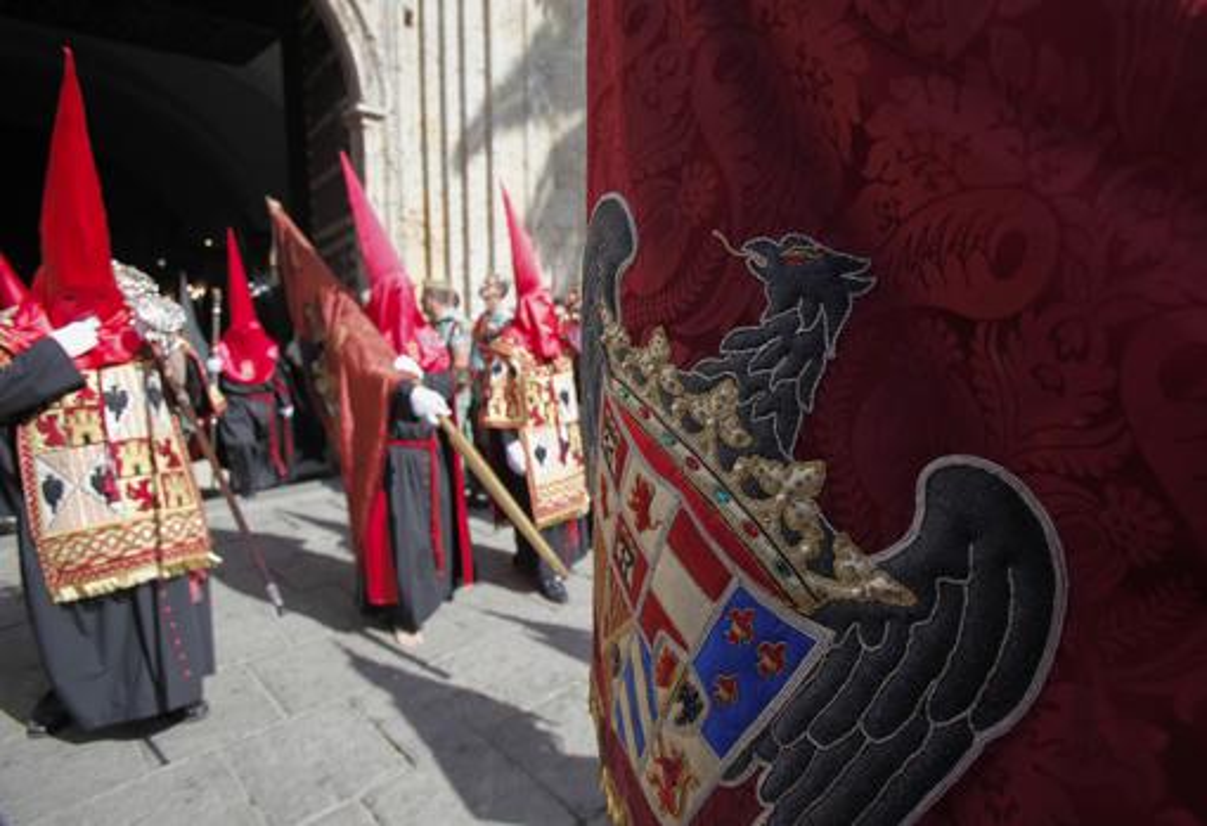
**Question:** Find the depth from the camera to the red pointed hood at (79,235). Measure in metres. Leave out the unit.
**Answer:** 2.14

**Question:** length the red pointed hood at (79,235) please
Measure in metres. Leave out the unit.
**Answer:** 0.90

